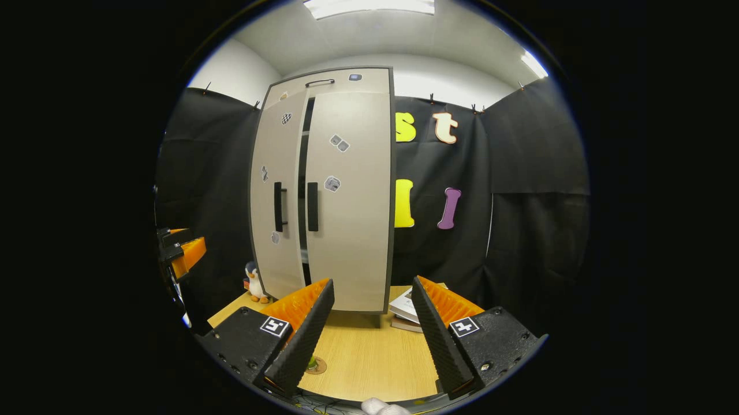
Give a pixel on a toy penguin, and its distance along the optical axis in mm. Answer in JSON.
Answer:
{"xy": [254, 282], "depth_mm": 729}

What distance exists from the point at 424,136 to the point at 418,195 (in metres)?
0.464

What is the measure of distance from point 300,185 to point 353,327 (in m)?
0.631

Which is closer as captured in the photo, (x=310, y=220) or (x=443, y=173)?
(x=310, y=220)

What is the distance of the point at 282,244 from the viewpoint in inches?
19.27

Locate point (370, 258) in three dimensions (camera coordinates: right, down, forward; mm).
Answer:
(1, 124, 509)

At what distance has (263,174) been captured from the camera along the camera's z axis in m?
0.485

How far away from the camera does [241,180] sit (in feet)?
3.313

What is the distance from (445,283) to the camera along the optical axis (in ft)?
3.506

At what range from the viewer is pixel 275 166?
46.0 cm

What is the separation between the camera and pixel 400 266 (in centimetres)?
107.7

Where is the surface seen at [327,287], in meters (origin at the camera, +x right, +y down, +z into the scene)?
(-0.035, 0.063, 0.133)

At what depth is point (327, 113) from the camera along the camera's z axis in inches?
16.71

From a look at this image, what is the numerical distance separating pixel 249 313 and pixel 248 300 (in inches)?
40.61

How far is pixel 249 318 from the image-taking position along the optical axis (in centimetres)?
6.2

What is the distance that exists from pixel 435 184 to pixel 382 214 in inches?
26.51

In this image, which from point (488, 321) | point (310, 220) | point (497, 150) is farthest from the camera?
point (497, 150)

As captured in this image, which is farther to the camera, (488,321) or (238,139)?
(238,139)
